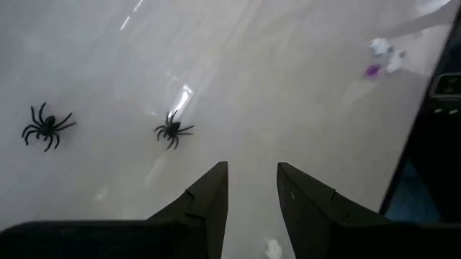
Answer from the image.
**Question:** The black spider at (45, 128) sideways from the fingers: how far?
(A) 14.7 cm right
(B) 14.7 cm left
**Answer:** (B)

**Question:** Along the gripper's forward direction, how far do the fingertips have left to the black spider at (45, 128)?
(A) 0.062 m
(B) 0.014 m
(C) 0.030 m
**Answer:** (A)

